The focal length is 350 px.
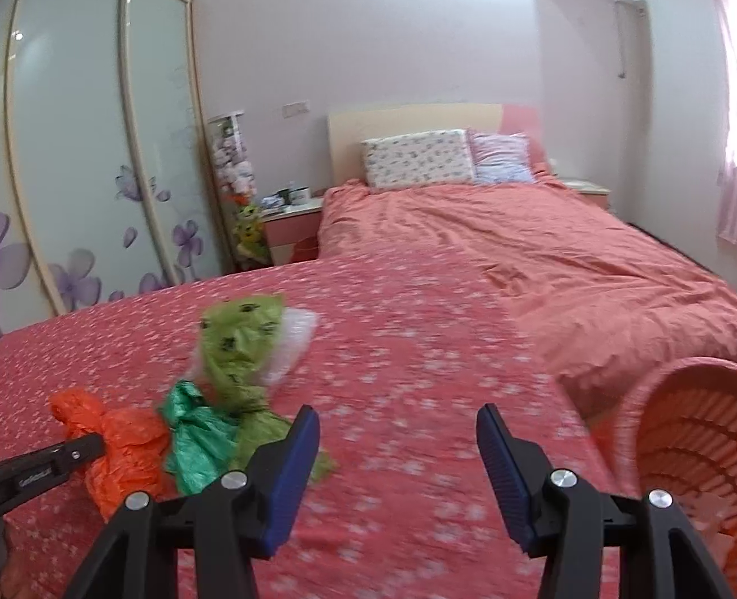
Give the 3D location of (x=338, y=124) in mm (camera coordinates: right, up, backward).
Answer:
(-219, 1168, -2121)

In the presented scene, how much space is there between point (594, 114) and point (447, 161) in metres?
1.473

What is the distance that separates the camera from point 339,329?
0.350 metres

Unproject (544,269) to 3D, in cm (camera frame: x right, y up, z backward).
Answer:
(53.8, 10.0, -97.1)

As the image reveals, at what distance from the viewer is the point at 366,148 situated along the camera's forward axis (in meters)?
2.078

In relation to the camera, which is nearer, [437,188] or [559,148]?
[437,188]

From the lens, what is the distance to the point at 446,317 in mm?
343

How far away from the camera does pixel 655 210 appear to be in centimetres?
217.0

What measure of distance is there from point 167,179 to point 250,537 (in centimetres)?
213.2

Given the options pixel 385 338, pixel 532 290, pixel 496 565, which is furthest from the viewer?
pixel 532 290

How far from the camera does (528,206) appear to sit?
63.69 inches

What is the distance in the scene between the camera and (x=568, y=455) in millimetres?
182

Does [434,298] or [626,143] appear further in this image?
[626,143]

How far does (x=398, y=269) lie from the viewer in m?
0.458

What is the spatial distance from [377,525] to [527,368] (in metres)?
0.173

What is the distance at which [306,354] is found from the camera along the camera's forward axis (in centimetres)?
32.1

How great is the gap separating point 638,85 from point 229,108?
10.957 ft

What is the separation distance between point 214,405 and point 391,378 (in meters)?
0.145

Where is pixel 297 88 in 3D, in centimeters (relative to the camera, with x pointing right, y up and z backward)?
(-51.6, 145.4, -205.1)

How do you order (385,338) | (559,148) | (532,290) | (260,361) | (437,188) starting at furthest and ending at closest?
(559,148) → (437,188) → (532,290) → (385,338) → (260,361)

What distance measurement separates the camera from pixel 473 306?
356 millimetres

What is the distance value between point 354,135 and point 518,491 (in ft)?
7.785

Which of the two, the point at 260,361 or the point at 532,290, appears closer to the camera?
the point at 260,361
